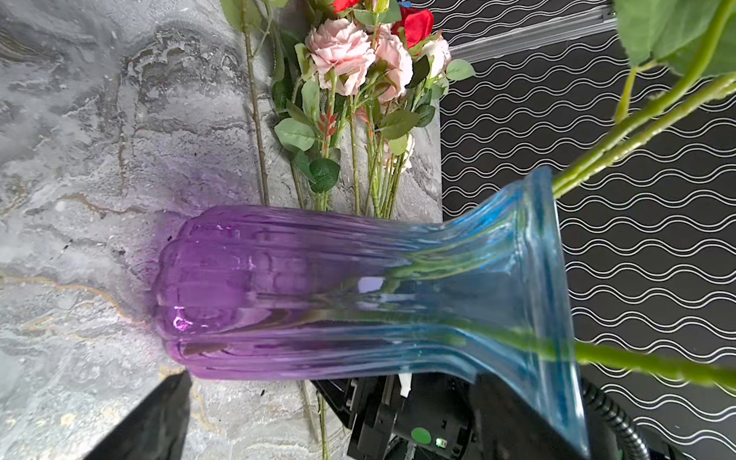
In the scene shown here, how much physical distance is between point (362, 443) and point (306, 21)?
1.238 feet

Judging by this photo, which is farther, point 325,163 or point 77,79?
point 325,163

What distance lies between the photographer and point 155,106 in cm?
21.5

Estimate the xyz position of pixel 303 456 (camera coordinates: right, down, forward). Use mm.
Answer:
(-64, 199, 367)

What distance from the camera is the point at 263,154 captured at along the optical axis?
0.308 metres

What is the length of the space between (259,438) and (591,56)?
91.2 cm

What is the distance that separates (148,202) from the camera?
214 mm

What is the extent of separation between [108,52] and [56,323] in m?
0.143

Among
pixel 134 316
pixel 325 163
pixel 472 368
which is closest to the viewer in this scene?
pixel 472 368

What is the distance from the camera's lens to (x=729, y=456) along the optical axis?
26.50 inches

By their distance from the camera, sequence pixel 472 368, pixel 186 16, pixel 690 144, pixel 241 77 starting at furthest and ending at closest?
pixel 690 144 → pixel 241 77 → pixel 186 16 → pixel 472 368

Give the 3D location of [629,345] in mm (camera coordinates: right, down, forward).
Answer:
(472, 189, 730)

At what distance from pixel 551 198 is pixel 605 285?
2.400 feet

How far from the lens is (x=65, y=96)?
16.9 centimetres

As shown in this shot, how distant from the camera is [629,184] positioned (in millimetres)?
743

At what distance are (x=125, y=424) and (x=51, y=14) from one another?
0.205m

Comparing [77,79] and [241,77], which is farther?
[241,77]

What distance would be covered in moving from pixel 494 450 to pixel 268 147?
0.280 m

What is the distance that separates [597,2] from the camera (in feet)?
2.449

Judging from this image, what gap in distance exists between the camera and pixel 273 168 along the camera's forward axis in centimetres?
32.0

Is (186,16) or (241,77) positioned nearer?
(186,16)

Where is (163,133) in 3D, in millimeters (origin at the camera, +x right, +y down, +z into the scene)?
(-138, -61, 221)

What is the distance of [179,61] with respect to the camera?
22.9cm
